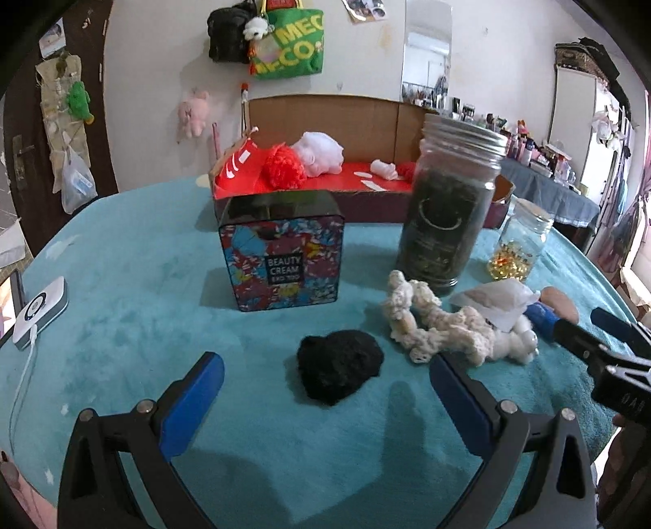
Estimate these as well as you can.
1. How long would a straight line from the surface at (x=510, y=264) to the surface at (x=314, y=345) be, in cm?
around 19.1 cm
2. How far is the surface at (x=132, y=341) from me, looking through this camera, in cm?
around 13.2 cm
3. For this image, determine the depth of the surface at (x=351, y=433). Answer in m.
around 0.104 m
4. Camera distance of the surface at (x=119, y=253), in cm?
around 21.3 cm
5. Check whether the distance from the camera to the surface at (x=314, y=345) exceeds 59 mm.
yes
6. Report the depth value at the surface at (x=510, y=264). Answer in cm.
around 18.1 cm
